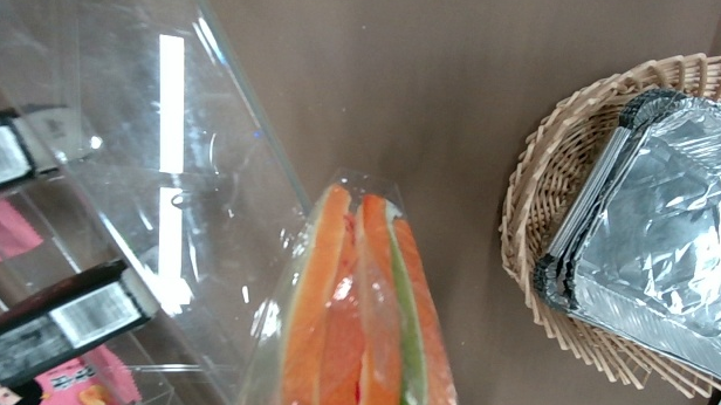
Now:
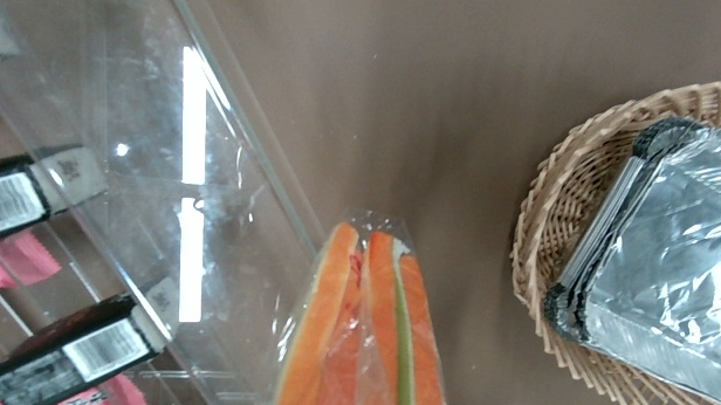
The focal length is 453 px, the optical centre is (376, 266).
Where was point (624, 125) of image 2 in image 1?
[610, 98]
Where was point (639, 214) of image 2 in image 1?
[625, 186]
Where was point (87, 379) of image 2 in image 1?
[76, 346]
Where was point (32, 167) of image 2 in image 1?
[16, 121]
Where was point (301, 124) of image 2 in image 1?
[289, 96]
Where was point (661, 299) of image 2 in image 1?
[646, 270]
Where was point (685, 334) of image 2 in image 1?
[668, 304]
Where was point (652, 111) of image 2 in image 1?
[637, 84]
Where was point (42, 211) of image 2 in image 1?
[27, 167]
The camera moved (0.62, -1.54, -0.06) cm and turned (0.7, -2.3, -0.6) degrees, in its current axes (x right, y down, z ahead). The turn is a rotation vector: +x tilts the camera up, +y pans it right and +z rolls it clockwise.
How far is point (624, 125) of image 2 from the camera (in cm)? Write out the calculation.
In image 1: (610, 98)
Lens distortion: small
With the camera's turn undone = (610, 98) rotated by (-0.7, 2.3, 0.6) degrees = (634, 103)
Disparity in y = 103 − 125 = -22 px
Pixels from centre = 103 − 266 = -163 px
Depth = (focal length × move down − pixels from centre × move ahead) / disparity = (453 × (-1.54) − (-163) × (-0.06)) / (-22) = (-697.62 − 9.78) / (-22) = -707.4 / (-22) = 32.2 cm
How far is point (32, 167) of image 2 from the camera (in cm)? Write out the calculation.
In image 1: (16, 121)
Lens distortion: small
With the camera's turn undone = (16, 121) rotated by (-0.7, 2.3, 0.6) degrees = (47, 128)
Disparity in y = 128 − 167 = -39 px
Pixels from centre = 128 − 266 = -138 px
Depth = (focal length × move down − pixels from centre × move ahead) / disparity = (453 × (-1.54) − (-138) × (-0.06)) / (-39) = (-697.62 − 8.28) / (-39) = -705.9 / (-39) = 18.1 cm
